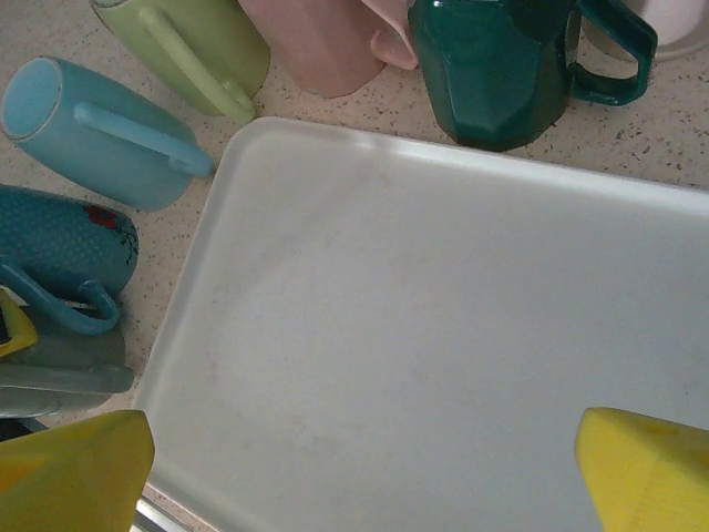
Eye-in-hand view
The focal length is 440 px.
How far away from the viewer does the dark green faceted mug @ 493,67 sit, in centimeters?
19.3 cm
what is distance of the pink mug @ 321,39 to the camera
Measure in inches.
10.1 in
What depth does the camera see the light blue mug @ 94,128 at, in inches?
10.5 in
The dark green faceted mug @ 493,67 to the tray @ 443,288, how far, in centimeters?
12.1 cm
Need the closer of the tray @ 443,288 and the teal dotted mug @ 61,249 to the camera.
the tray
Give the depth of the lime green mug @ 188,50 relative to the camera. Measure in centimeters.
26.7 cm
